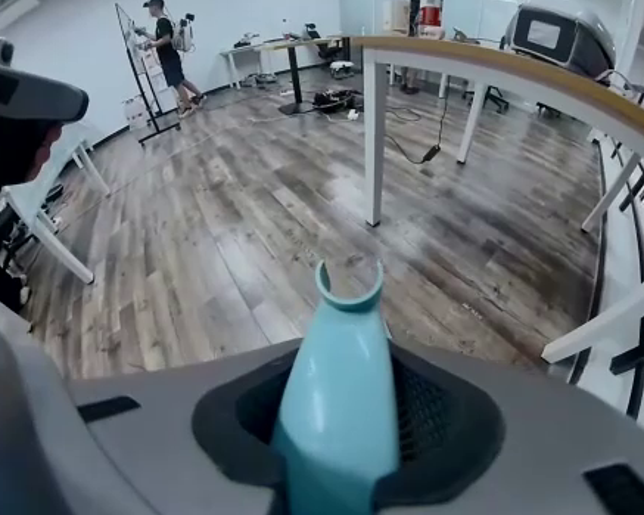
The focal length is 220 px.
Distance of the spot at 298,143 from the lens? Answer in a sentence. I'd estimate 1.68m.
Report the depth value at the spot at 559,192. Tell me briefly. Depth: 1.00m.
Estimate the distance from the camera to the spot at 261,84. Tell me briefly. Roughly 3.51m from the viewpoint.
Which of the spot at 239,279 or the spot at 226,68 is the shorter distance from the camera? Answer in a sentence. The spot at 239,279 is the nearer one.
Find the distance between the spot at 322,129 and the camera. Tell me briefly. Depth: 1.83m.
